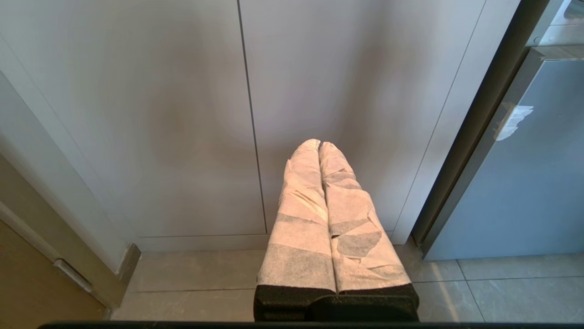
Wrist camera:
The depth of pixel (412,165) is 87.2 cm.
The depth of pixel (195,130) is 75.8 cm.
The depth of pixel (531,313) is 100.1 cm.
The depth of pixel (558,100) is 62.3 cm.
The depth of pixel (342,37) is 60.2 cm.
The depth of pixel (167,172) is 86.4 cm.
